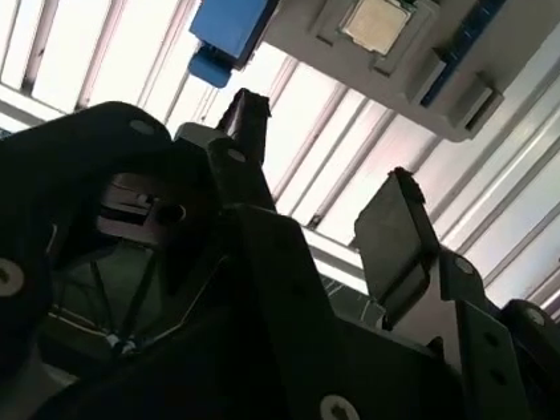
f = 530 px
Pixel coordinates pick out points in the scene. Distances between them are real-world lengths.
The Euclidean distance from the spot at pixel [215, 84] to the spot at pixel [231, 196] measures 12 cm.
From the lens, the spot at pixel [215, 84] is about 21 cm away.
Between the spot at pixel [231, 196] and the spot at pixel [556, 138], the one closer to the camera is the spot at pixel [231, 196].
Going straight from the spot at pixel [304, 56] to the spot at pixel [377, 129] covers 8 cm.
In the real scene, the spot at pixel [345, 100] and the spot at pixel [556, 138] are separated by 16 cm, point to point.
From the viewpoint of this photo, the spot at pixel [345, 100] is 37 cm away.
